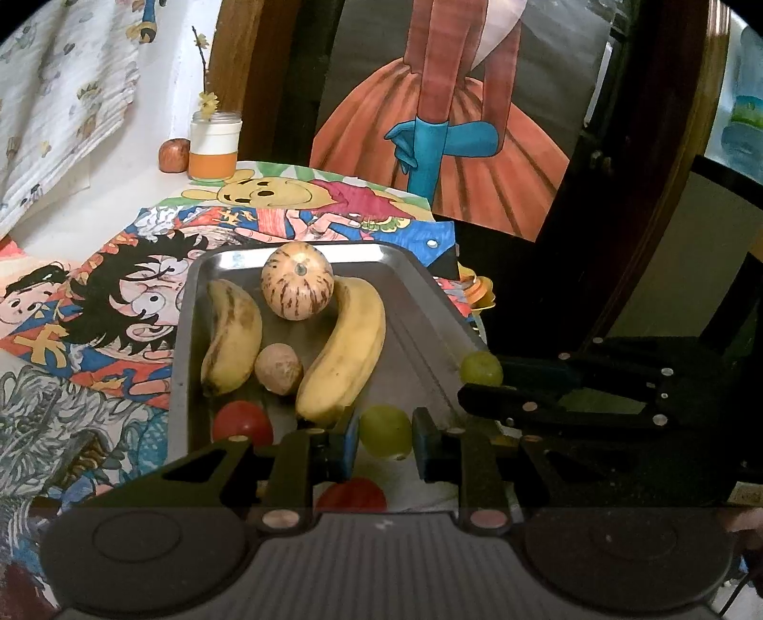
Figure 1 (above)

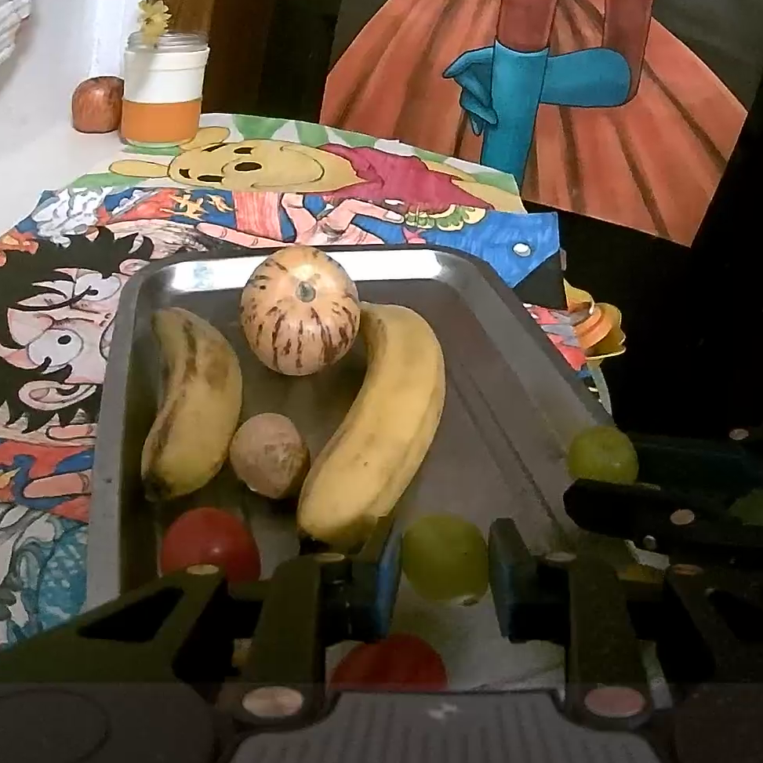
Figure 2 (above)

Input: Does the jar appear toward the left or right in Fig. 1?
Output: left
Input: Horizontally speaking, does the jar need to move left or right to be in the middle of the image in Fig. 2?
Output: right
